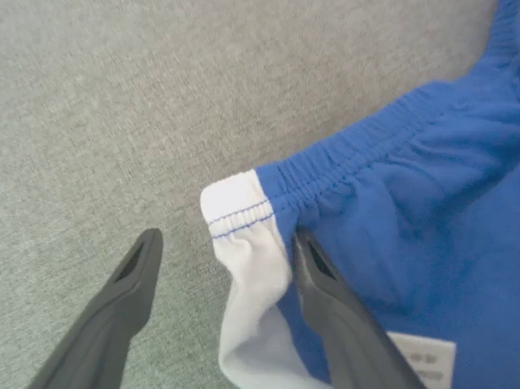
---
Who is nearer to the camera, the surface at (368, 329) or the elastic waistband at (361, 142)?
surface at (368, 329)
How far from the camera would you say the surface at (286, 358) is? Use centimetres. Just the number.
10.2
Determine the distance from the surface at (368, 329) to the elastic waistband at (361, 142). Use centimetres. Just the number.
7.0
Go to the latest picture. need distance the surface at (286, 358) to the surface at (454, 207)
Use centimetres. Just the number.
7.9
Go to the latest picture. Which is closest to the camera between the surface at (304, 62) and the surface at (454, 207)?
surface at (454, 207)
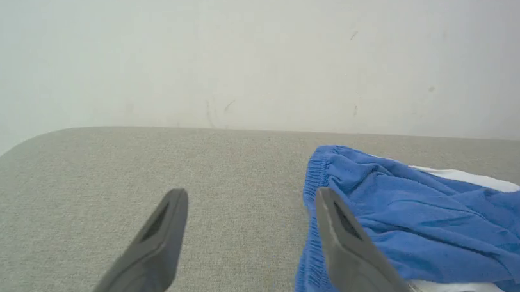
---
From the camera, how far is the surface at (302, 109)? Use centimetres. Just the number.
58.6
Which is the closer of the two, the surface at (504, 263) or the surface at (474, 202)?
surface at (504, 263)
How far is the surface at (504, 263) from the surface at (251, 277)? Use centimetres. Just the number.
17.1
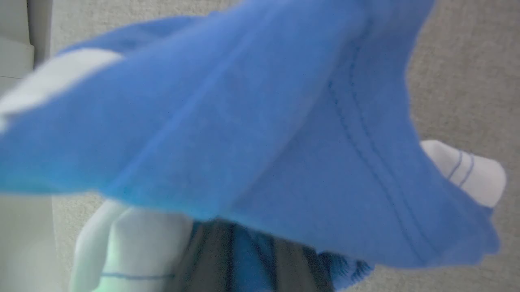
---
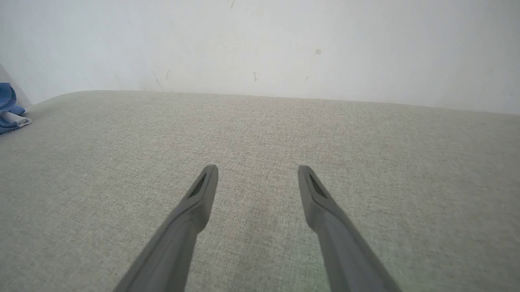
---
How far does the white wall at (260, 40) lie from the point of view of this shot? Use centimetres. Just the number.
37.1
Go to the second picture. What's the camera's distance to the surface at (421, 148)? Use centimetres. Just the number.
42.0
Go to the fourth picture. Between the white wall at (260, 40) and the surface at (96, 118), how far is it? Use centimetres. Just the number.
30.1
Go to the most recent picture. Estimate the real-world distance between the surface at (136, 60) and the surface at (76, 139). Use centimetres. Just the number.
36.2
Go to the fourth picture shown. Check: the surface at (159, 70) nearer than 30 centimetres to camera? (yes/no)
No.
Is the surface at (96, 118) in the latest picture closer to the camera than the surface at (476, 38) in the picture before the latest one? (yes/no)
No.
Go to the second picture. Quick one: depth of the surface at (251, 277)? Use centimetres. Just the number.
22.0
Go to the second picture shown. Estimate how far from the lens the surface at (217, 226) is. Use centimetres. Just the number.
26.6
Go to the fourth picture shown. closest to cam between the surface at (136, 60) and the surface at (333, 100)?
surface at (333, 100)
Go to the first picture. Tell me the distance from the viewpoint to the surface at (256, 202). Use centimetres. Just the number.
10.5
